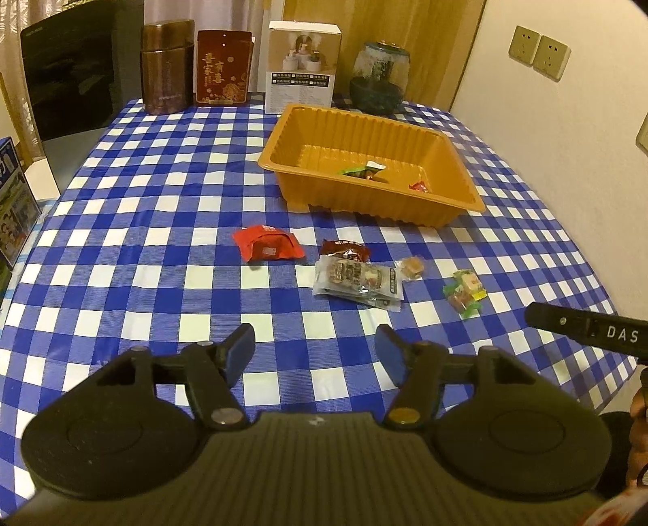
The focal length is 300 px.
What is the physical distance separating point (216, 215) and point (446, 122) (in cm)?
65.3

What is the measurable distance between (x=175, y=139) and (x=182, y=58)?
0.610 feet

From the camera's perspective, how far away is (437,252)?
35.6 cm

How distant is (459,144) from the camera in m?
0.605

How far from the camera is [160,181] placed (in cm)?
37.1

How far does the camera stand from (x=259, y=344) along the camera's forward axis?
24.7 centimetres

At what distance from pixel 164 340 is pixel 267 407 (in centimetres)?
10.6

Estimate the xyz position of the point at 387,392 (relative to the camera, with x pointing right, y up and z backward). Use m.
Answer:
(0.061, -0.116, -0.232)

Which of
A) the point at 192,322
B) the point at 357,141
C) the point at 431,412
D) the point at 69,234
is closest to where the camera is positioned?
the point at 431,412

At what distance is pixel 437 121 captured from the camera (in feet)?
2.234

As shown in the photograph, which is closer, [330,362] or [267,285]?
[330,362]

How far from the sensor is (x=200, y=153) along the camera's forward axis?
0.429m

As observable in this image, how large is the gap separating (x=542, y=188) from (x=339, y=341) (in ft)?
1.872

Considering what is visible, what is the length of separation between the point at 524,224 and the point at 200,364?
54.2 centimetres

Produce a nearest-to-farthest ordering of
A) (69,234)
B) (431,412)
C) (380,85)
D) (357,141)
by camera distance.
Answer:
(431,412), (69,234), (357,141), (380,85)

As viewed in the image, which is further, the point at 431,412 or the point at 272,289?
the point at 272,289

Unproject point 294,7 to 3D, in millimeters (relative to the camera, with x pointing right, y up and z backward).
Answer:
(-45, 544, -494)

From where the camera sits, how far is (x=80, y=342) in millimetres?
206

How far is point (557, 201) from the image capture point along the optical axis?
1.537ft

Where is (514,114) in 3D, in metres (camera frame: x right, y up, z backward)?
(0.469, 0.333, -0.539)

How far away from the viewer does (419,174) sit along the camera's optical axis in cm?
47.4

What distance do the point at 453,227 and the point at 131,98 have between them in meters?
0.849
